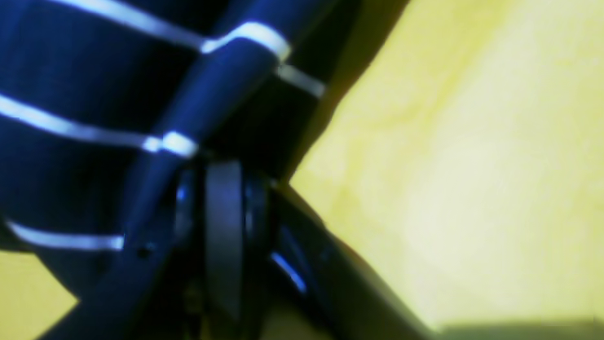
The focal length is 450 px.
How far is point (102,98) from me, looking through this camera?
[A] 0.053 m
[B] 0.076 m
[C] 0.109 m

[C] 0.109 m

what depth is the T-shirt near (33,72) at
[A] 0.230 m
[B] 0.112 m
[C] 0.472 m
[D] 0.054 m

[B] 0.112 m

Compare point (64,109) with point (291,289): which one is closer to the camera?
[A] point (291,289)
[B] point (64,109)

[A] point (291,289)

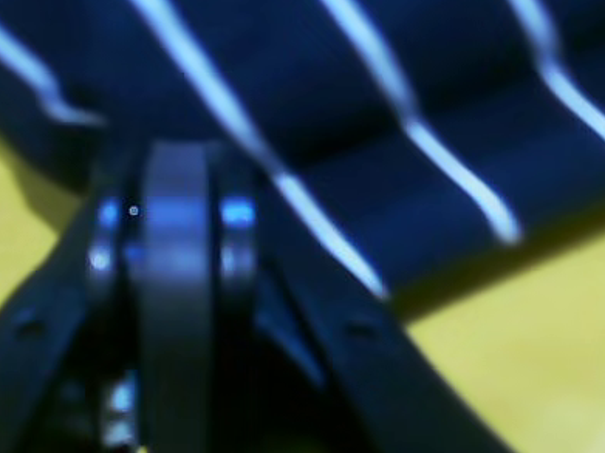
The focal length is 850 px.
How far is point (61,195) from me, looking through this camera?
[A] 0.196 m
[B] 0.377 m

[A] 0.196 m

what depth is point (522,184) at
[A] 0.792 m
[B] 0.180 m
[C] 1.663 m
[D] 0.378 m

[B] 0.180 m

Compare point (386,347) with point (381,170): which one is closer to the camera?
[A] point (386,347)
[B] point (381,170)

[A] point (386,347)

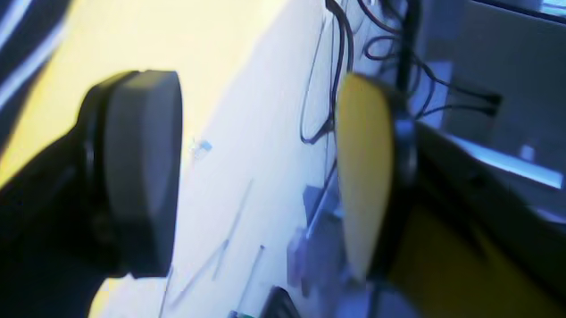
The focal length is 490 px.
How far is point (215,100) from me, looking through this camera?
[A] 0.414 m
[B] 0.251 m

[A] 0.414 m

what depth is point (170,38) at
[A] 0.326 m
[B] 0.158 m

[A] 0.326 m

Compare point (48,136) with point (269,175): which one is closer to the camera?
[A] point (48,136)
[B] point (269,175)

[A] point (48,136)

